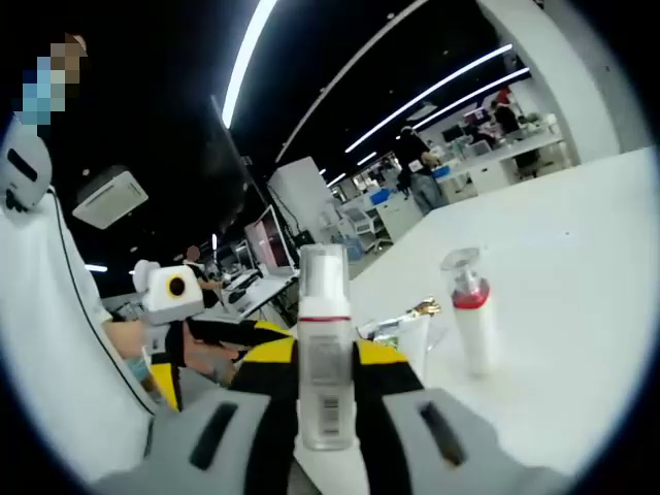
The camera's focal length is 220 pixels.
Length of the straight line joining pixel (384, 310) and pixel (301, 75)?
A. 1.56m
B. 5.67m
C. 10.82m
D. 2.97m
=> D. 2.97m
Length of the straight line joining pixel (305, 122) and pixel (293, 77)?
A. 3.31m
B. 5.45m
C. 1.22m
D. 2.01m
=> C. 1.22m
Length of the straight line joining pixel (361, 212) and pixel (452, 91)?
A. 7.90m
B. 4.07m
C. 2.10m
=> B. 4.07m
How far off is pixel (361, 212) from whoever took this picture?
A. 3.50m
B. 5.10m
=> A. 3.50m
between pixel (384, 310) and pixel (293, 77) which is further from camera
A. pixel (293, 77)
B. pixel (384, 310)
=> A. pixel (293, 77)
Which object has the greater depth, pixel (305, 122) or pixel (301, 75)?
A. pixel (305, 122)
B. pixel (301, 75)
=> A. pixel (305, 122)
From the camera's point of view, is pixel (452, 91) more than 2.6m away?
A. No
B. Yes
=> B. Yes
